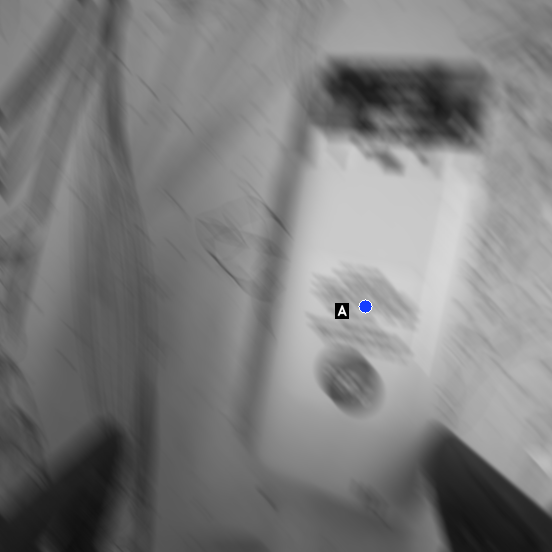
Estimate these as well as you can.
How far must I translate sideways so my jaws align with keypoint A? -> Right 28 mm
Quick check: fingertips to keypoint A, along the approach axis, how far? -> Approximately 14 mm
